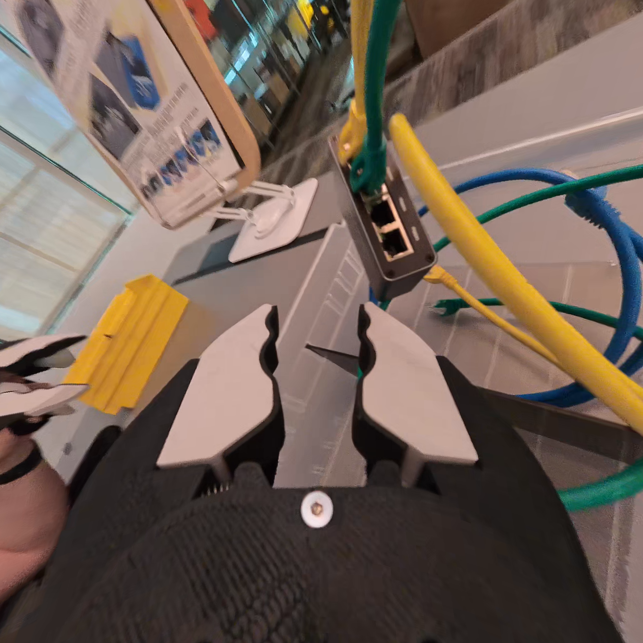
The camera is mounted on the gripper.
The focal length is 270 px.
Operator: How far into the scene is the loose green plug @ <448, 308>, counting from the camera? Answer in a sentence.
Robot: The loose green plug @ <448, 308> lies at roughly 240 millimetres from the camera.
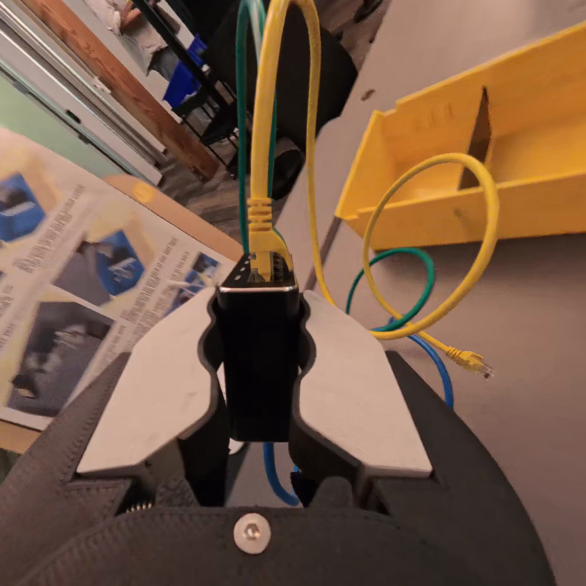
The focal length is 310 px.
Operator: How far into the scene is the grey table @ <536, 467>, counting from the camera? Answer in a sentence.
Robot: The grey table @ <536, 467> lies at roughly 290 millimetres from the camera.
